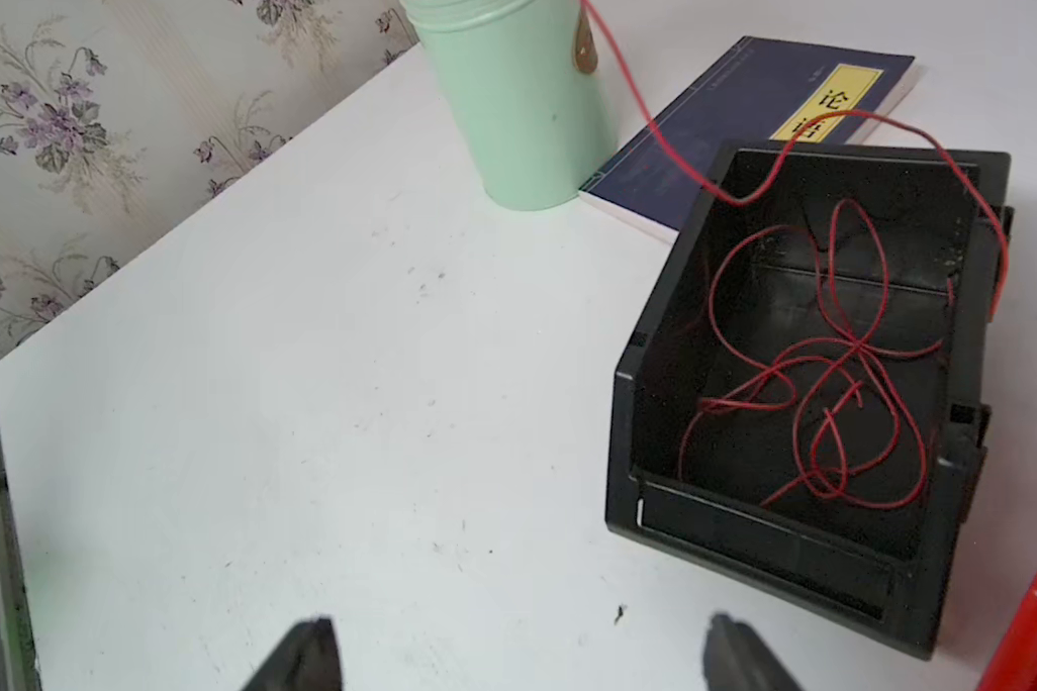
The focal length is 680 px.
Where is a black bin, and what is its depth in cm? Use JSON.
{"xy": [854, 562], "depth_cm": 23.5}
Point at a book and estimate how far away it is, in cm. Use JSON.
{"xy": [773, 82], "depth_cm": 47.0}
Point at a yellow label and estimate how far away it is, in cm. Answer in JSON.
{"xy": [840, 90], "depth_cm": 43.8}
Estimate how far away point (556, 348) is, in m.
0.394
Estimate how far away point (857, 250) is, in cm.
34.0
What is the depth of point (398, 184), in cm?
55.8
